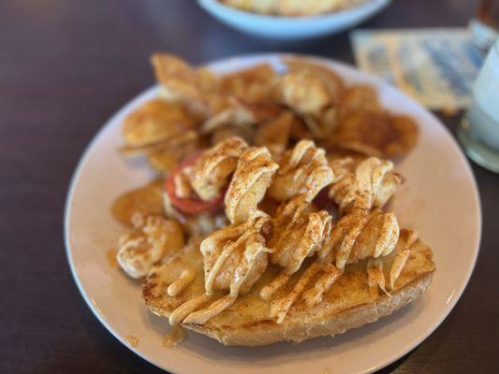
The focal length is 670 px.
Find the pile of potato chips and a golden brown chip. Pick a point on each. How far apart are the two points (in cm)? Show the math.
Pile of potato chips: pixel (260, 113), depth: about 47.5 cm
Golden brown chip: pixel (375, 134), depth: about 47.6 cm
Offset across the image: about 8.3 cm
Depth offset = 47.6 - 47.5 = 0.1 cm
Straight-line distance = sqrt(offset across the image^2 + depth offset^2) = sqrt(8.3^2 + 0.1^2) = 8.3 cm
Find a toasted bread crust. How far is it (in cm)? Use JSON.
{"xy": [300, 319], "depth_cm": 35.7}
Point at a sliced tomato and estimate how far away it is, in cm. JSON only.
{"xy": [193, 200], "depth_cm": 42.2}
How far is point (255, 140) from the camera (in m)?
0.47
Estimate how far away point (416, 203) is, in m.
0.43
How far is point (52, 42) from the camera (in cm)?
63.8
